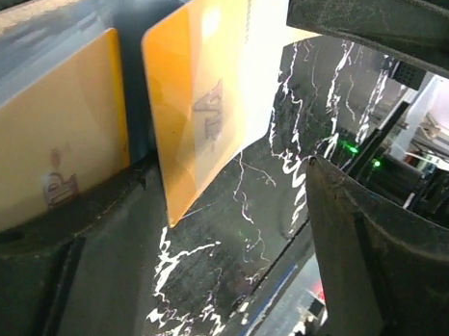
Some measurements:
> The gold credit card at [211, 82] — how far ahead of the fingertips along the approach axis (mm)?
9 millimeters
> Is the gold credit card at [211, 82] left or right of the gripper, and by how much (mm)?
left: 7 millimeters
